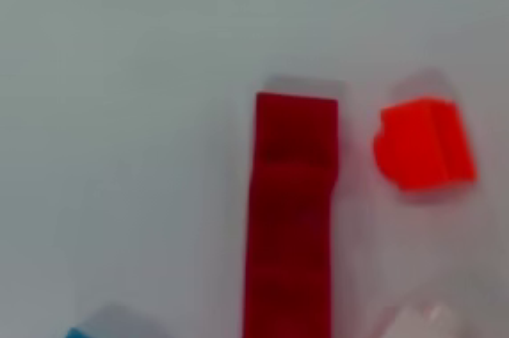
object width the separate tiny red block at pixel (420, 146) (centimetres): 1.7
